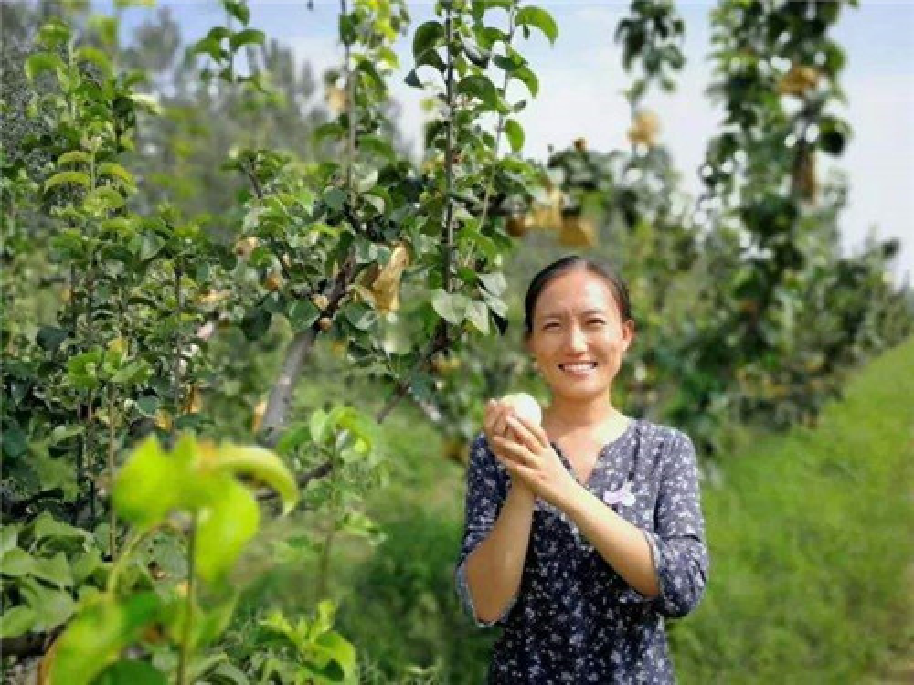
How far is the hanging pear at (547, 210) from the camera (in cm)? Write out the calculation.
Edges: (551, 188), (551, 229)
Real size ≈ 9.4 cm
Size in pixels = 229 - 188 = 41 px
Focal length ≈ 1030 px
Distance from the camera = focal length * real size / size in pixels = 1030 * 9.4 / 41 = 236.1 cm
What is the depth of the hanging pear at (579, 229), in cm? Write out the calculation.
Edges: (558, 233), (594, 233)
Real size ≈ 9.4 cm
Size in pixels = 594 - 558 = 36 px
Distance from the camera = focal length * real size / size in pixels = 1030 * 9.4 / 36 = 268.9 cm
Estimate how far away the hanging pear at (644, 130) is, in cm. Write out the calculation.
Edges: (644, 108), (644, 146)
Real size ≈ 14.6 cm
Size in pixels = 146 - 108 = 38 px
Distance from the camera = focal length * real size / size in pixels = 1030 * 14.6 / 38 = 395.7 cm
